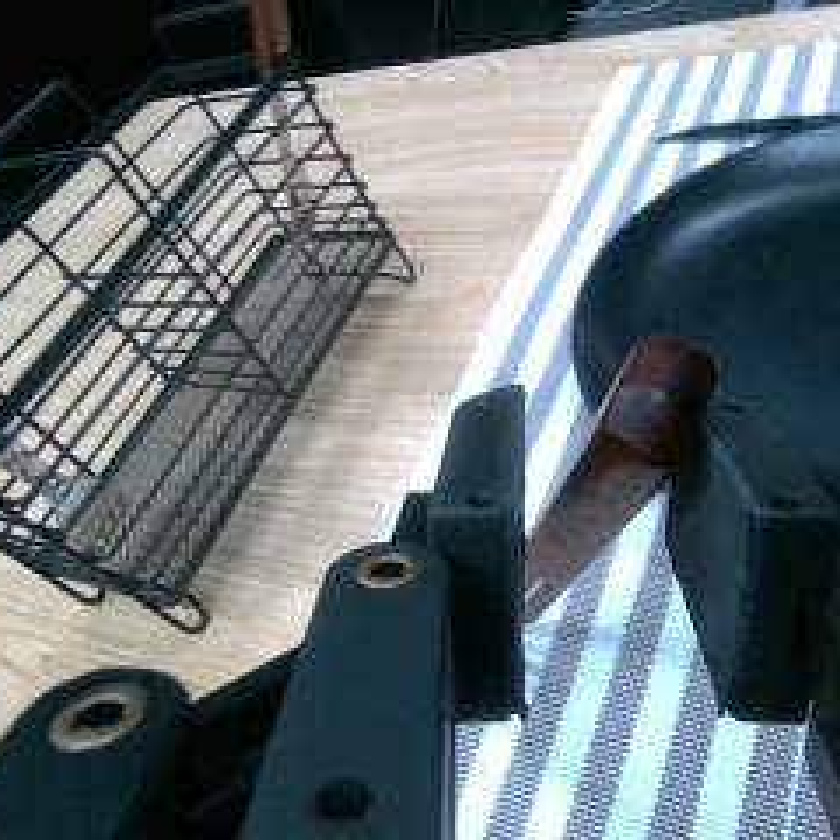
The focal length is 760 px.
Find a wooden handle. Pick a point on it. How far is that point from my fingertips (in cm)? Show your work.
Where the fingertips would meet: pixel (584, 463), depth ≈ 11.2 cm
Wooden handle: pixel (645, 425), depth ≈ 9.2 cm
Ahead = object depth - fingertip depth = 9.2 - 11.2 = -2.0 cm
Right of the fingertips ≈ 0.6 cm
Down from the fingertips ≈ -0.6 cm
Total distance = sqrt(ahead^2 + right^2 + down^2) = sqrt((-2.0)^2 + 0.6^2 + (-0.6)^2) = 2.2 cm
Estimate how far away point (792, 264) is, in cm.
31.3
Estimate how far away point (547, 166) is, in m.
0.435
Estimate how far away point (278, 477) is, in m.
0.341
